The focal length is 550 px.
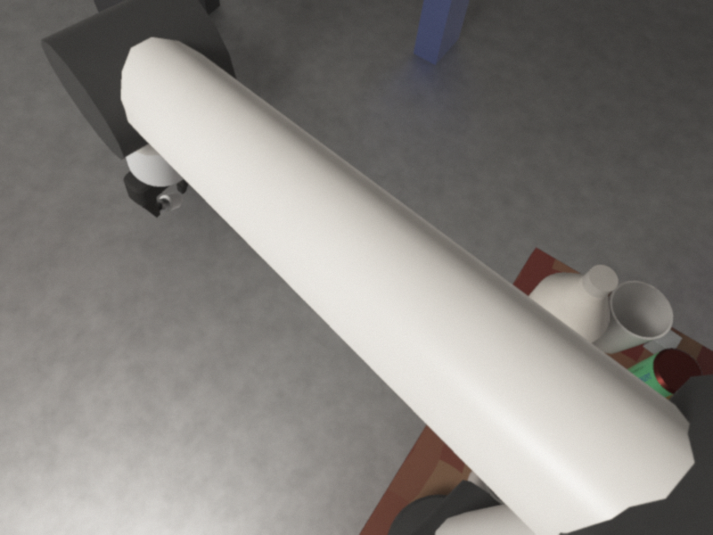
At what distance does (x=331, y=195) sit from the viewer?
0.30m

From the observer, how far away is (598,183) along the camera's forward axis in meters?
1.94

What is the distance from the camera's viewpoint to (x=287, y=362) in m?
1.58

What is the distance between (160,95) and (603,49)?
230.1cm

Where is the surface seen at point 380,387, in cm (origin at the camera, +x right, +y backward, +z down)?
(6.7, -156.8, 34.0)

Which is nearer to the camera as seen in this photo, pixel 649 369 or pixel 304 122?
pixel 649 369

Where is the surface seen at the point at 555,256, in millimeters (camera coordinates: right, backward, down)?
(646, -1795, -36)

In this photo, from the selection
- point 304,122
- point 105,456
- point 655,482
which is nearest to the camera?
point 655,482

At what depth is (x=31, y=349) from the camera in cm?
155.2

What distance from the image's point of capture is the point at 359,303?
10.65 inches

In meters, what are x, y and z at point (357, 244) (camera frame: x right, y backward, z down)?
(0.001, -0.278, -0.011)

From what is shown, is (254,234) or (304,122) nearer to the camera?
(254,234)

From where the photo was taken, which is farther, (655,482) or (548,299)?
(548,299)

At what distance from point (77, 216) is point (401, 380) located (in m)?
1.75

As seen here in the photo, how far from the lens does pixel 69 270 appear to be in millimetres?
1665

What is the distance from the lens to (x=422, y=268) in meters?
0.26

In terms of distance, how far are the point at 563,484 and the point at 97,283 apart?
1676 millimetres

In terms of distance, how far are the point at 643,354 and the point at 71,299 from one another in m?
1.49

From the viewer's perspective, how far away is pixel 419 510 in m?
0.71

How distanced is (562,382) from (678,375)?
610 mm

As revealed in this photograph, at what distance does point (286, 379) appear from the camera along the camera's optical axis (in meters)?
1.56

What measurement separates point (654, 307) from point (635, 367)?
3.83 inches

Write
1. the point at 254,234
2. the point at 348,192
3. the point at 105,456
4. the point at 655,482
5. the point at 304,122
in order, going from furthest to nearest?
the point at 304,122, the point at 105,456, the point at 254,234, the point at 348,192, the point at 655,482
